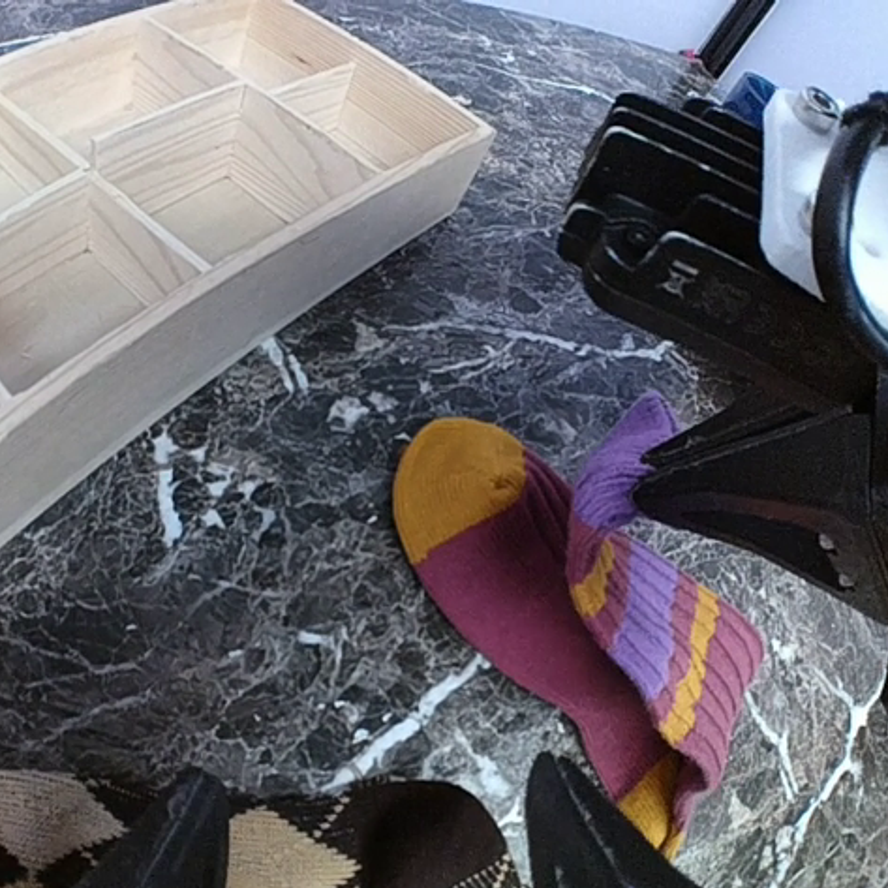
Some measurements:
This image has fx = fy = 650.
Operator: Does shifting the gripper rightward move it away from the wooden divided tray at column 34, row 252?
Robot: yes
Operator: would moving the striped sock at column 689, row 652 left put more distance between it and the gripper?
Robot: no
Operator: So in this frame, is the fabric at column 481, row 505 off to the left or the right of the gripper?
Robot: right
